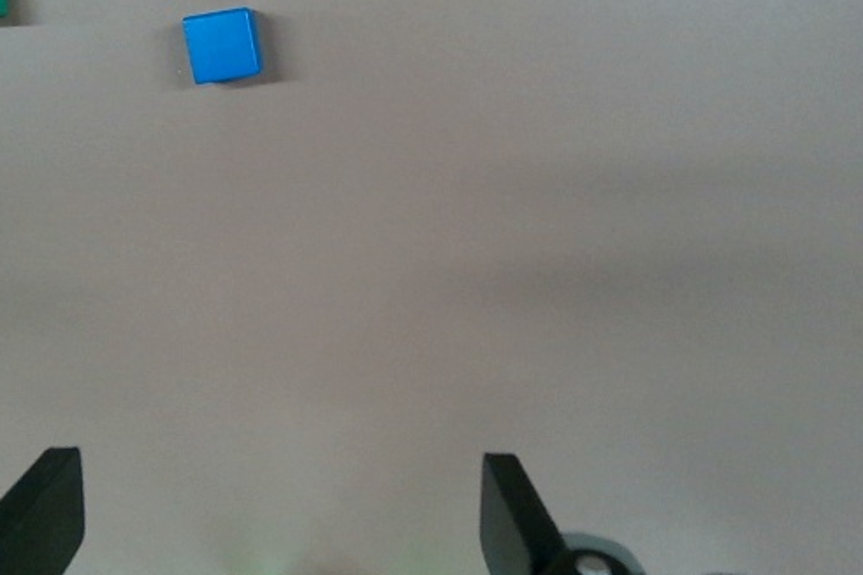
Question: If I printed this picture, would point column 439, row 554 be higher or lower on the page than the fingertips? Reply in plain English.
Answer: Point column 439, row 554 is lower in the picture.

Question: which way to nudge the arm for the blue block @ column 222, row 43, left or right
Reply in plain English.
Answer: In the photo, the blue block @ column 222, row 43 is found to the left of the gripper.

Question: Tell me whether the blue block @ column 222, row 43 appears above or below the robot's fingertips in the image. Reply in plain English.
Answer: In the image, the blue block @ column 222, row 43 is above the robot's fingertips.

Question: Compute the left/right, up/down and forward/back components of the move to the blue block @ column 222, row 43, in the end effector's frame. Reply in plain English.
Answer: The fingertips will meet the blue block @ column 222, row 43 after a gripper-frame move of 7.0 cm left, 15.1 cm up and 36.3 cm forward.

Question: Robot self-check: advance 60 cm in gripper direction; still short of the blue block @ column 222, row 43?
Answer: no

